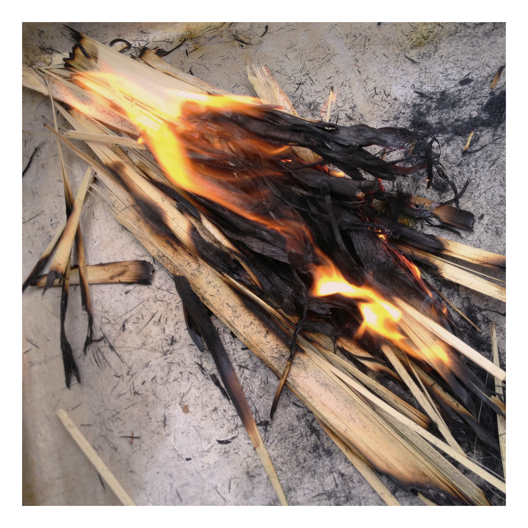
**Question:** Can you estimate how far the thin wooden stick @ (79, 234) is from the spot at pixel (99, 417)?
A) 39.4 cm B) 19.3 cm
**Answer:** B

**Question:** Tell me how far into the scene the thin wooden stick @ (79, 234) sits, measured from the camera.
A) 40.9 cm B) 19.7 cm C) 9.5 cm
**Answer:** A

**Question:** distance from the wood splinter @ (291, 348) to the split bamboo-like strip @ (276, 361)?
**Answer:** 2.2 cm

